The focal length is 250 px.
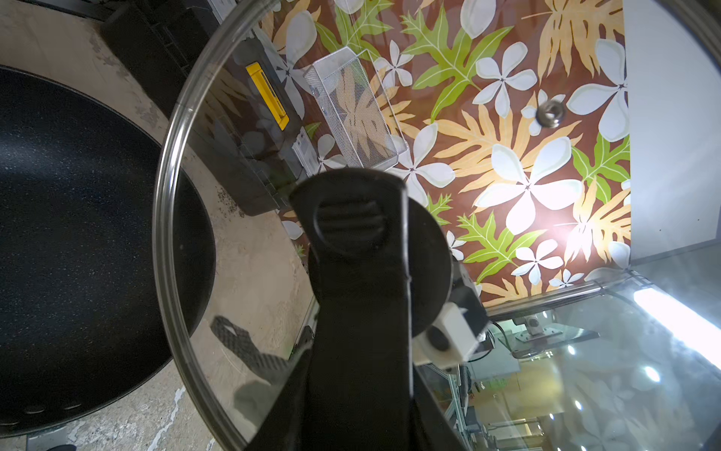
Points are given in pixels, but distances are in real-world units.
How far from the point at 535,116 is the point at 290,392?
0.78m

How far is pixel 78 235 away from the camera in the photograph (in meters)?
0.31

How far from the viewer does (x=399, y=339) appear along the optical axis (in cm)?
7.7

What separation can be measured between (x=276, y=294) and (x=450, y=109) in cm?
62.6

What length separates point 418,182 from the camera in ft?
2.37

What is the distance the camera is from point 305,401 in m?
0.07

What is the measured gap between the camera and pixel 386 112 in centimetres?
67.0

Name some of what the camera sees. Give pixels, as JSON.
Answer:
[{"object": "upright glass lid", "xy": [233, 235]}]

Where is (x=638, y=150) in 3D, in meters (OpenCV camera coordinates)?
(0.702, -0.166, 0.631)

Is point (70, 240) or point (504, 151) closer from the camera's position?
point (70, 240)

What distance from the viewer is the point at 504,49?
1.946ft

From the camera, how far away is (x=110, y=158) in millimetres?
337

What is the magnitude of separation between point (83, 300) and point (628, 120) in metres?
1.07

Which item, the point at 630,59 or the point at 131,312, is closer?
the point at 131,312

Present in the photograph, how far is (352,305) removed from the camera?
0.273 ft

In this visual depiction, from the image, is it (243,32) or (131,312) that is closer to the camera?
(243,32)

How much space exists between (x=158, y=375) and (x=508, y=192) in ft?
2.71

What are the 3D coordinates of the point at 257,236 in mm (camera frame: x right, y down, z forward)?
(-254, 37, 640)
